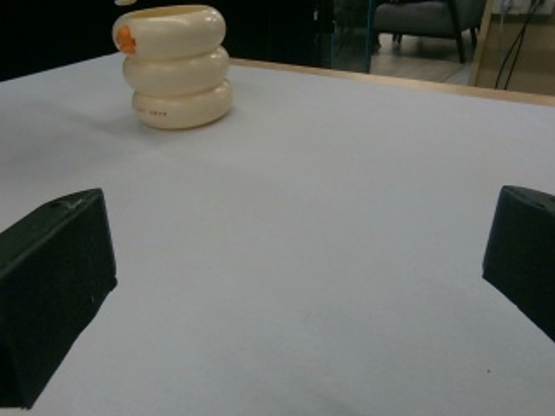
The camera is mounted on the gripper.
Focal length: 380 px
Input: What's the distance from my viewpoint to the surface at (23, 179) in mm?
Output: 305
Input: From the surface at (103, 49), how far is the surface at (179, 215) in mm?
Output: 801
Input: Checking: how far is the surface at (415, 70) from my camera right now in mm?
Output: 2924
Input: Camera-to-surface at (103, 49) range in mm?
Output: 866
Input: Can you tell me which is farther away, the surface at (179, 215) or the surface at (240, 305)?
Output: surface at (179, 215)
Input: From the camera, how far is the surface at (136, 84) in mm?
Output: 346
Input: how far is it the surface at (415, 70) to the surface at (23, 179)
Measure in mm.
Output: 3095
